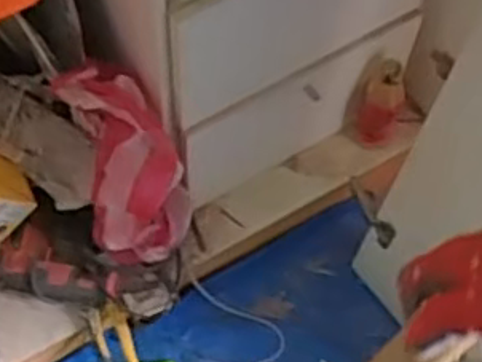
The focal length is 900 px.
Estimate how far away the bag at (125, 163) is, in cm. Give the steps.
Endpoints: (94, 63), (152, 263)
True size ≈ 26.9 cm
Apparent size = √((152 − 94)² + (263 − 63)²) = 208 px
Depth = focal length × true size ÷ apparent size = 900 × 26.9 ÷ 208 = 116.4 cm
